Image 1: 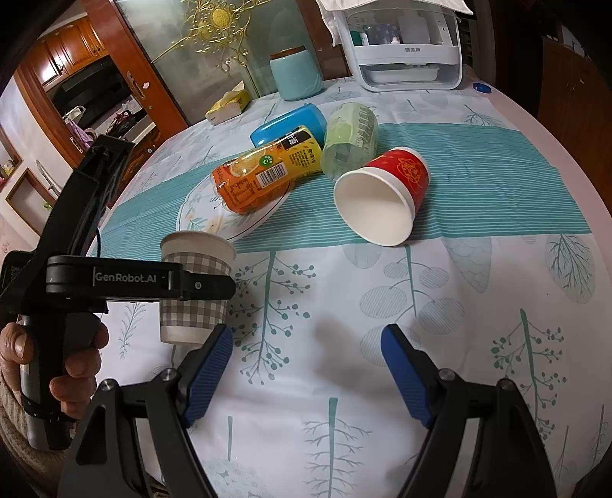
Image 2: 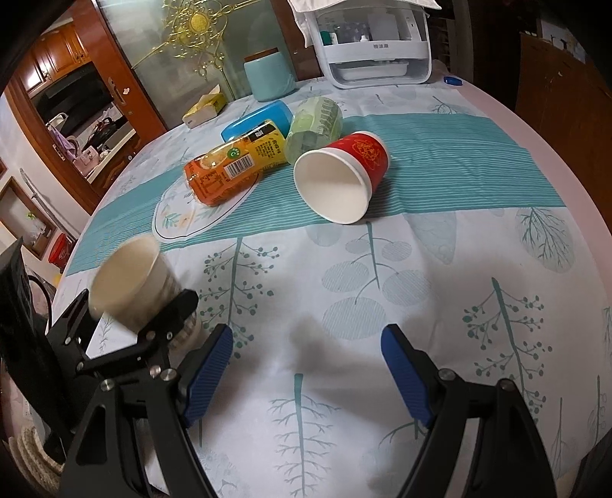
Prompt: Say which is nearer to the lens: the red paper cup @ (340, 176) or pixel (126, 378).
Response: Pixel (126, 378)

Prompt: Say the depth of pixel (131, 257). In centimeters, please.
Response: 13.8 cm

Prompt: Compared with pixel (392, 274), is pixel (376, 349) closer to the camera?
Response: Yes

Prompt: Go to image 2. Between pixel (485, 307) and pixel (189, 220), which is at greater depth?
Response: Pixel (189, 220)

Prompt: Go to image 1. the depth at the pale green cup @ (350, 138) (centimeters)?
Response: 20.2 cm

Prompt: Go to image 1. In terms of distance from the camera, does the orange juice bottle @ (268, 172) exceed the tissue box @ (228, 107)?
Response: No

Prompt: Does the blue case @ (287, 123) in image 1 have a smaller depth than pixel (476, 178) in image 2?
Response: No

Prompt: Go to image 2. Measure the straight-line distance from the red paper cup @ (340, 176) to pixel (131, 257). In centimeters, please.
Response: 17.6 cm

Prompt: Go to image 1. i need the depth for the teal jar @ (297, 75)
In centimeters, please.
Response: 40.6 cm

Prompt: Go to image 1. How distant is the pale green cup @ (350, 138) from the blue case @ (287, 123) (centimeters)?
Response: 11.6 cm

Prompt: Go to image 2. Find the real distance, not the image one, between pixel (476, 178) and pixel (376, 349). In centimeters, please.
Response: 21.6 cm

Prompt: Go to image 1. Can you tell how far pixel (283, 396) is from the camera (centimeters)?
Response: 15.4 cm

